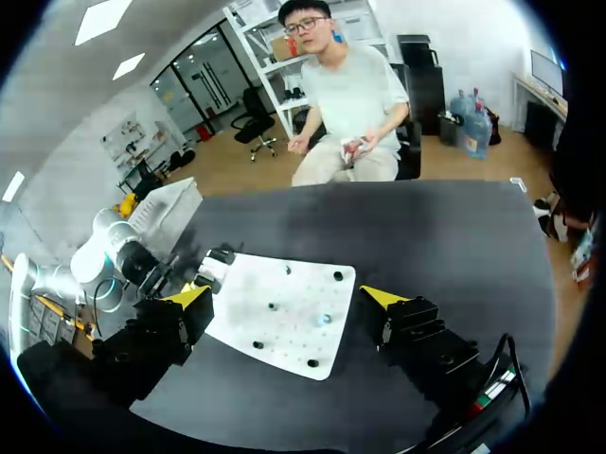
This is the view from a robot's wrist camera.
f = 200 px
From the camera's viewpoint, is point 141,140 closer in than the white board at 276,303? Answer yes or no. No.
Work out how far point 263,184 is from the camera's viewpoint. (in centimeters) 195.7 centimeters.
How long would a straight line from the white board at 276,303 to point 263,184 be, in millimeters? 1768 millimeters.
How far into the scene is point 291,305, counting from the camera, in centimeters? 26.2 centimeters.
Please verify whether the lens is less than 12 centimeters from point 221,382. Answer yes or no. No.
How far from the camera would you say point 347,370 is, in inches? 7.1 inches.
